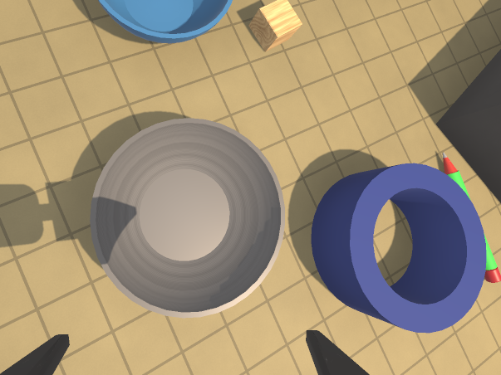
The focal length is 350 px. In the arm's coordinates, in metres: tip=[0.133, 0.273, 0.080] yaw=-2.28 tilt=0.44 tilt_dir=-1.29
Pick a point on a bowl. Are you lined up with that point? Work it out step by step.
Bowl: at (187, 217)
Where the gripper would land: (159, 283)
Offset right in the image ≈ 0.020 m
Offset up in the image ≈ 0.040 m
Image right, in the arm's axes = (cos(yaw), sin(yaw)) = (cos(-2.28), sin(-2.28)) = (-0.651, -0.759)
Image up, in the arm's axes = (-sin(yaw), cos(yaw)) = (0.759, -0.651)
Move = offset right · image right + offset up · image up = 0.020 · (-0.651, -0.759) + 0.040 · (0.759, -0.651) = (0.017, -0.041) m
Target = tip + move = (0.133, 0.273) + (0.017, -0.041) = (0.150, 0.232) m
Length of the move = √(0.017² + (-0.041)²) = 0.044 m
Lined up (within 0.02 m)? 0.044 ≥ 0.02, so no
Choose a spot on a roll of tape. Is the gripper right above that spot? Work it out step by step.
Roll of tape: at (435, 250)
Where the gripper would land: (159, 283)
Offset right in the image ≈ 0.208 m
Offset up in the image ≈ 0.012 m
Image right, in the arm's axes = (cos(yaw), sin(yaw)) = (cos(-2.28), sin(-2.28)) = (-0.651, -0.759)
Image up, in the arm's axes = (-sin(yaw), cos(yaw)) = (0.759, -0.651)
Move = offset right · image right + offset up · image up = 0.208 · (-0.651, -0.759) + 0.012 · (0.759, -0.651) = (-0.126, -0.166) m
Target = tip + move = (0.133, 0.273) + (-0.126, -0.166) = (0.007, 0.107) m
Length of the move = √((-0.126)² + (-0.166)²) = 0.208 m
Lined up (within 0.02 m)? 0.208 ≥ 0.02, so no
